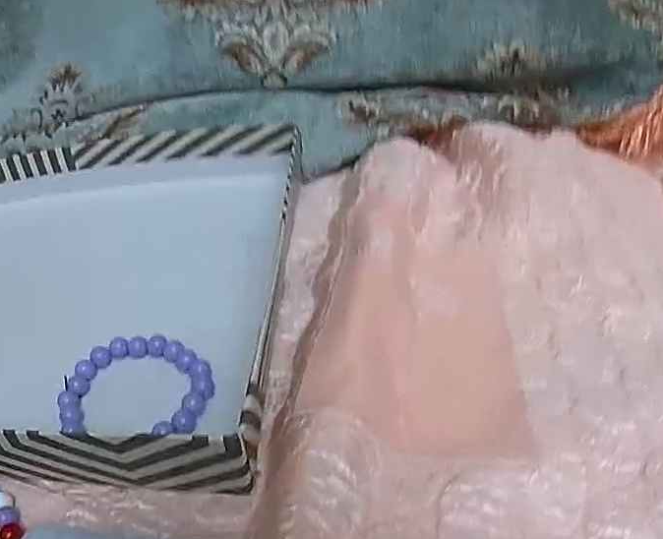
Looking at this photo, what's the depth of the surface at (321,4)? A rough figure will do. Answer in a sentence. I'd estimate 0.42 m.
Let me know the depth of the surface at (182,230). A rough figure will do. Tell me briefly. Roughly 0.34 m.
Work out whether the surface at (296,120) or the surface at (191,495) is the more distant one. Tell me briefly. Looks like the surface at (296,120).
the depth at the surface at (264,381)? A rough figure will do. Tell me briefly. About 0.22 m.
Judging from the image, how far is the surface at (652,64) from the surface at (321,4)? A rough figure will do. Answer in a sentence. That's roughly 0.26 m.
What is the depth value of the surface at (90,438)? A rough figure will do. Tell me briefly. 0.18 m, roughly.
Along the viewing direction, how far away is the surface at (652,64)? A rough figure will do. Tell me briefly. 0.42 m from the camera.
